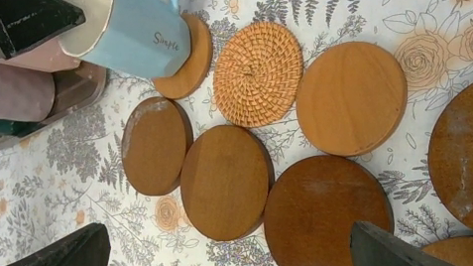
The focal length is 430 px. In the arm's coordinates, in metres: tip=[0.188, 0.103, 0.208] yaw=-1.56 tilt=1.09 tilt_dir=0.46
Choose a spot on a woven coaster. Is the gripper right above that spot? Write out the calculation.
Woven coaster: pixel (260, 58)
Spot straight below the gripper: (416, 211)
Error right in the picture ~ -0.132 m
Error up in the picture ~ 0.137 m
Picture right, in the arm's axes = (cos(yaw), sin(yaw)) = (cos(-1.56), sin(-1.56)) = (0.011, -1.000)
Picture up, in the arm's axes = (-sin(yaw), cos(yaw)) = (1.000, 0.011)
Move = error right * picture right + error up * picture up = -0.132 * (0.011, -1.000) + 0.137 * (1.000, 0.011) = (0.136, 0.134) m
New position = tip + move = (0.188, 0.103) + (0.136, 0.134) = (0.324, 0.237) m
Length of the move = sqrt(0.136**2 + 0.134**2) = 0.191 m
Lined up (within 0.02 m)? 0.191 >= 0.02, so no
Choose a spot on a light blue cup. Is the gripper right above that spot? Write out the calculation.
Light blue cup: pixel (132, 37)
Spot straight below the gripper: (416, 211)
Error right in the picture ~ -0.202 m
Error up in the picture ~ 0.150 m
Picture right, in the arm's axes = (cos(yaw), sin(yaw)) = (cos(-1.56), sin(-1.56)) = (0.011, -1.000)
Picture up, in the arm's axes = (-sin(yaw), cos(yaw)) = (1.000, 0.011)
Move = error right * picture right + error up * picture up = -0.202 * (0.011, -1.000) + 0.150 * (1.000, 0.011) = (0.148, 0.204) m
New position = tip + move = (0.188, 0.103) + (0.148, 0.204) = (0.336, 0.307) m
Length of the move = sqrt(0.148**2 + 0.204**2) = 0.252 m
Lined up (within 0.02 m)? 0.252 >= 0.02, so no
